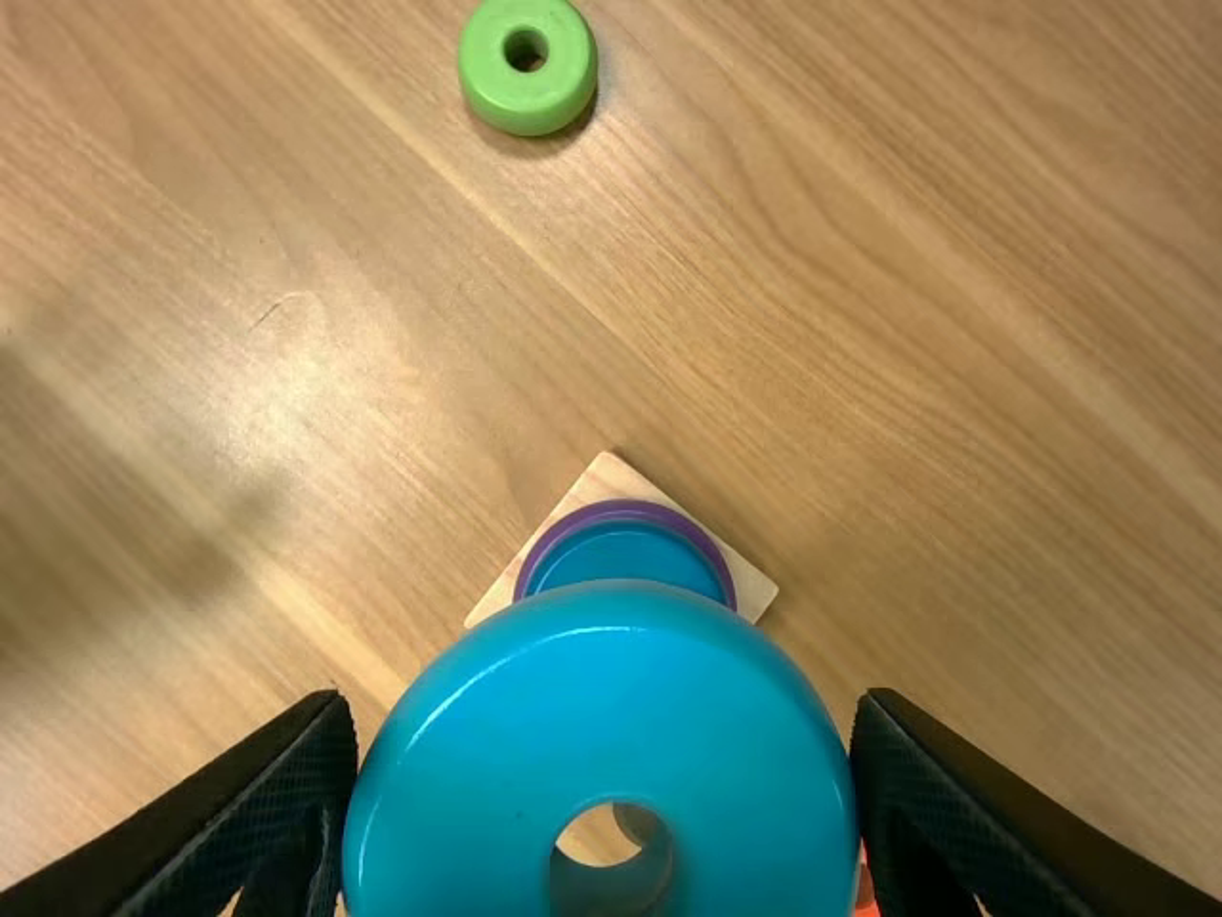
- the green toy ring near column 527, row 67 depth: 28.6 centimetres
